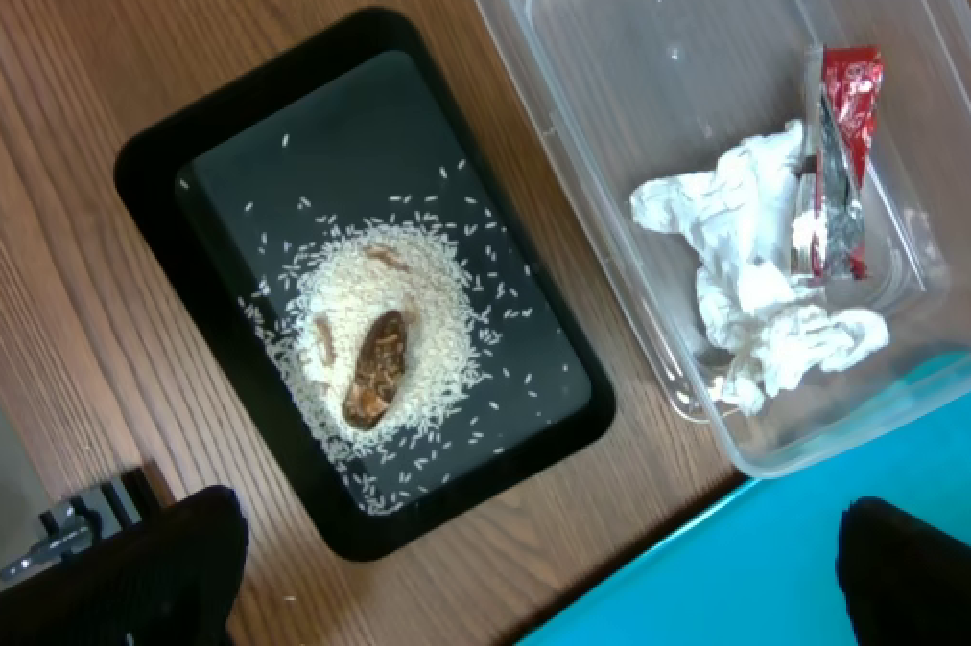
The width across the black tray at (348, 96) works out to 192 millimetres.
